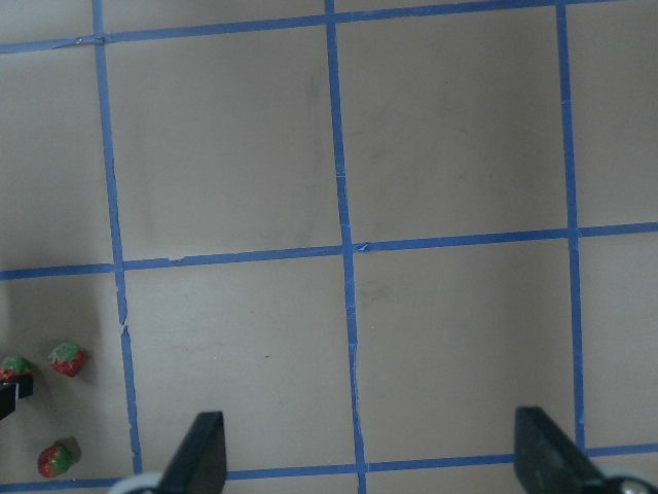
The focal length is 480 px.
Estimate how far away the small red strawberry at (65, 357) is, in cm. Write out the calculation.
Physical span ≈ 3.3 cm
Opposite edges: (53, 351), (81, 365)
Span in the image = √((81 − 53)² + (365 − 351)²) = 31 px
Depth = focal length × physical span ÷ span in the image = 480 × 3.3 ÷ 31 = 51.1 cm
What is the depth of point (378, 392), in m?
0.51
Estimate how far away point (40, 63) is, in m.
0.50
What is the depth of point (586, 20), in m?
0.49
